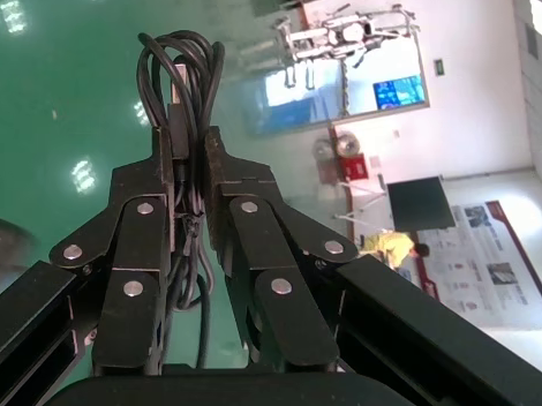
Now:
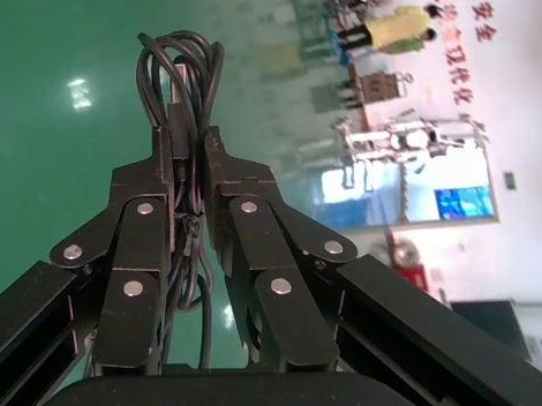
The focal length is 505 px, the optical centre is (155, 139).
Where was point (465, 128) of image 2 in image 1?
[397, 19]
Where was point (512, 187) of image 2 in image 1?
[441, 73]
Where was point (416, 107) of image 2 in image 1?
[352, 2]
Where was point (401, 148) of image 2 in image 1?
[339, 43]
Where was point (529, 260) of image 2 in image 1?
[457, 139]
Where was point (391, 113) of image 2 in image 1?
[328, 10]
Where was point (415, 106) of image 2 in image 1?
[351, 1]
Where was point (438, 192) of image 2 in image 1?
[376, 85]
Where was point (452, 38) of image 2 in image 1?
out of view
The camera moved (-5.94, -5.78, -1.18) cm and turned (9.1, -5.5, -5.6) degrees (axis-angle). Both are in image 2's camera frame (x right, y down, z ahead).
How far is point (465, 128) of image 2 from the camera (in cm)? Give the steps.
Match in image 1: (397, 19)
Lens distortion: small
Corrected for the turn = (397, 19) rotated by (-9.1, 5.5, 5.6) degrees = (461, 124)
Parallax in x = 461 - 465 = -4 px, too small to triangulate
Depth ~ 693.9 cm
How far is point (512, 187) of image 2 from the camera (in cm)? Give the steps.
Match in image 1: (441, 73)
Lens distortion: small
Corrected for the turn = (441, 73) rotated by (-9.1, 5.5, 5.6) degrees = (509, 184)
Parallax in x = 509 - 512 = -3 px, too small to triangulate
Depth ~ 678.5 cm
